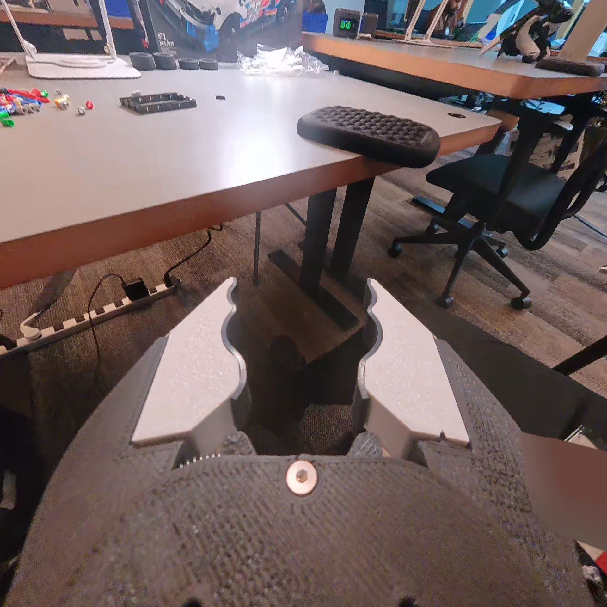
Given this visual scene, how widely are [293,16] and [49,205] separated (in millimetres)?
869

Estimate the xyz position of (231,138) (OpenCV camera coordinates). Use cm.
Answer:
(-8.7, -20.0, 30.8)

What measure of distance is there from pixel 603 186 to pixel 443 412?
11.700 ft

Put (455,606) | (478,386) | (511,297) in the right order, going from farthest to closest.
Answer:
(511,297)
(478,386)
(455,606)

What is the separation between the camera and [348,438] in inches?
30.27

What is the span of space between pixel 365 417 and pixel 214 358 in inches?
1.96

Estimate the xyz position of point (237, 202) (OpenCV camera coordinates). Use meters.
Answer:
(-0.062, -0.095, 0.240)

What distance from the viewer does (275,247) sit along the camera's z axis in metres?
1.353

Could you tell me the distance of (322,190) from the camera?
0.299 meters

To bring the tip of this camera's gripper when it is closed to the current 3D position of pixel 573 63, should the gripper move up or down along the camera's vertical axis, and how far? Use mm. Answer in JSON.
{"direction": "up", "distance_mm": 554}

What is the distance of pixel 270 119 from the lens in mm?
372

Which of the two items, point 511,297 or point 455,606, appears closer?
point 455,606

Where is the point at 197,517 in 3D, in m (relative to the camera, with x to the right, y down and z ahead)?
(-0.019, 0.038, 0.045)

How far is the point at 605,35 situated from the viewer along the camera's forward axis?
1.418 m

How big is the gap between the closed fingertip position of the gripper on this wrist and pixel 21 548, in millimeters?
923

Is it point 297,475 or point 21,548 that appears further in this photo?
point 21,548

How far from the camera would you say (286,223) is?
151.2 centimetres

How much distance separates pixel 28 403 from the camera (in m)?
0.756

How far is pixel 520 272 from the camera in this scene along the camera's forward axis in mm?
1391

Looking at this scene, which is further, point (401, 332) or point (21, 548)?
point (21, 548)

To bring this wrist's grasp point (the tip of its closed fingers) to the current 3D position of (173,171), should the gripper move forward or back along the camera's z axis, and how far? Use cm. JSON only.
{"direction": "forward", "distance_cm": 8.4}

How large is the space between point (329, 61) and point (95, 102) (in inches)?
27.07

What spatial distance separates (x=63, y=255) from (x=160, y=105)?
30.1 centimetres

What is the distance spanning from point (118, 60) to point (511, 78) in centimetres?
79.8

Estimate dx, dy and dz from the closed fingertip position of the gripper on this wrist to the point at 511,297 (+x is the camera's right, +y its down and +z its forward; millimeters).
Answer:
(1025, -14, 1099)

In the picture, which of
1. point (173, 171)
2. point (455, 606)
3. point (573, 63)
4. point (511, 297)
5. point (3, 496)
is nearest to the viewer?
point (455, 606)

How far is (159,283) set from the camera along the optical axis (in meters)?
1.118
